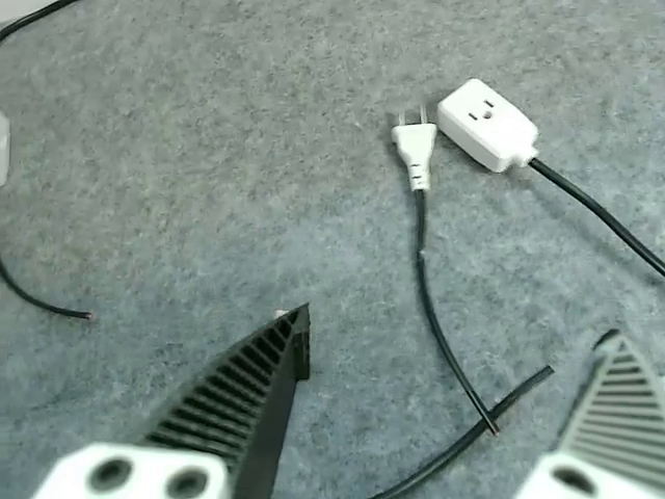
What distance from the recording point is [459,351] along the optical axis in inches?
9.17

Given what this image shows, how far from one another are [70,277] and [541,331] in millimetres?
261

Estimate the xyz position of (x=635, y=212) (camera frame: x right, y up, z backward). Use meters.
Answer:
(0.157, 0.019, -0.244)

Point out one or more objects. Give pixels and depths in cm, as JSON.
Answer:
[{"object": "loose plug", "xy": [415, 151], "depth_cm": 26.1}]

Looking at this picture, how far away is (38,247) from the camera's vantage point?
28.4 centimetres

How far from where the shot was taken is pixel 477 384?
227mm

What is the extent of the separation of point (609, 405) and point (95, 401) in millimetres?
246

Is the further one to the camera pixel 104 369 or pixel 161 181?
pixel 161 181

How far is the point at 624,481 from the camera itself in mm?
68

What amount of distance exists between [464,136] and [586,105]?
0.249 feet

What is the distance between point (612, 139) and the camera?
259 mm

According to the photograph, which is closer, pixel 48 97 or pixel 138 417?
pixel 138 417

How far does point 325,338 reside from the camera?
0.244 meters

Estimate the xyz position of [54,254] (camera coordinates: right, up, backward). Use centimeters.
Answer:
(-16.6, -0.3, -28.1)

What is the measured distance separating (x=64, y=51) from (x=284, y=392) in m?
0.335

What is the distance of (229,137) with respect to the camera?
29.2cm

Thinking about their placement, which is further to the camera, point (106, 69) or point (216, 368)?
point (106, 69)

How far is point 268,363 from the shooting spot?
0.345 ft
